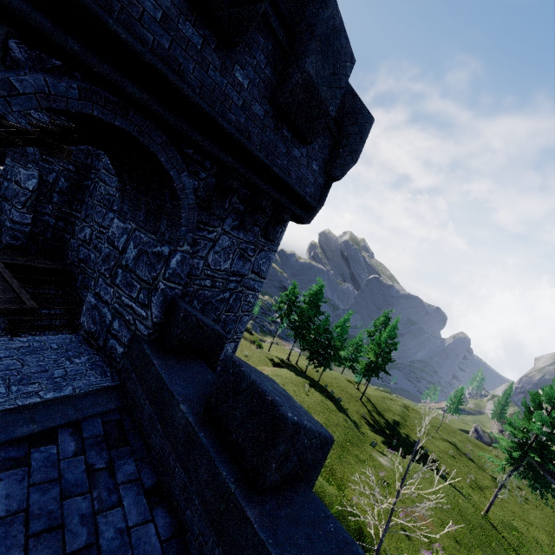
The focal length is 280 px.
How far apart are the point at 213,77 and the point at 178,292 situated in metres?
3.49

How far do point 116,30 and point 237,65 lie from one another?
176 centimetres

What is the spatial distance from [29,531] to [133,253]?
4.12 metres

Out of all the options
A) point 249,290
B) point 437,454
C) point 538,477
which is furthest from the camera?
point 437,454

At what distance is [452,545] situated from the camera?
1856cm

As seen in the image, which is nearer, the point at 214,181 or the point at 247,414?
the point at 247,414

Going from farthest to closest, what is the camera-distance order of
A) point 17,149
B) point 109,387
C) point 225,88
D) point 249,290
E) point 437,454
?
point 437,454 > point 17,149 > point 249,290 > point 109,387 > point 225,88

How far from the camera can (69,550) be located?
274cm

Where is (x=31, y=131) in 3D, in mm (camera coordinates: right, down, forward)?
(-3755, -2232, 4238)

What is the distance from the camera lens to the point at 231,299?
22.7ft

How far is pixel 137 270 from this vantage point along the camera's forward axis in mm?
5422

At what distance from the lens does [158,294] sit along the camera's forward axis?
5.05 meters

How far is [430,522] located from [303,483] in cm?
2467

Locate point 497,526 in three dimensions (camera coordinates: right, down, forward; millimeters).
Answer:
(19062, 21619, 24062)

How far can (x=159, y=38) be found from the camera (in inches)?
125

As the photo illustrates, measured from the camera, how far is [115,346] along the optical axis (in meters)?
5.49

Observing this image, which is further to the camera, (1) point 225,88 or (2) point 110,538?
(1) point 225,88

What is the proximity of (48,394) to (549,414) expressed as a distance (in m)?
34.0

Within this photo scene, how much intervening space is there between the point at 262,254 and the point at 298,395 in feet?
84.4

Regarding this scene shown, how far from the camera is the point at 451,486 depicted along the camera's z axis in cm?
2469

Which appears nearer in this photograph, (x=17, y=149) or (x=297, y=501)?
(x=297, y=501)

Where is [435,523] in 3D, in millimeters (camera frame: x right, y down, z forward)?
(11388, 17691, 19969)

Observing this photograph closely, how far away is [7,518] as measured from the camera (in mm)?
2779
